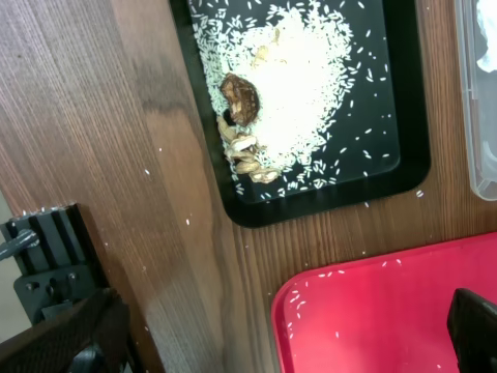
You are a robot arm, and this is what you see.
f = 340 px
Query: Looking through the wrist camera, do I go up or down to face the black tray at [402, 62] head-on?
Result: up
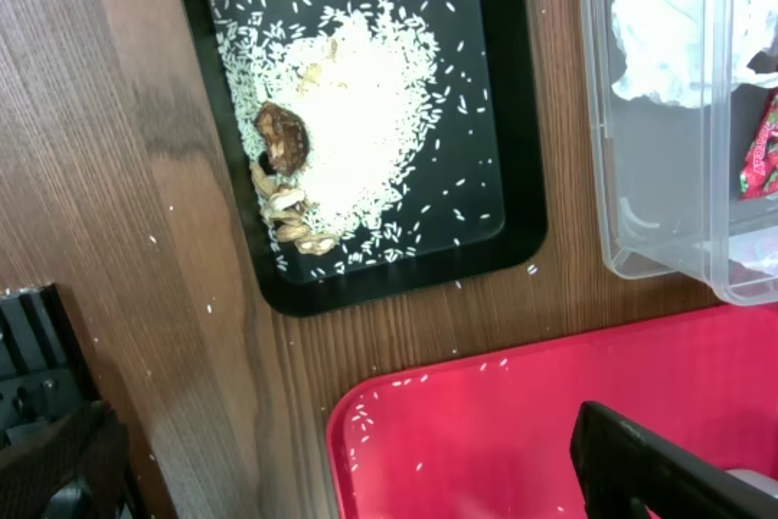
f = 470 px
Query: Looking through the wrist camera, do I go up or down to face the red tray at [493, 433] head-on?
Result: down
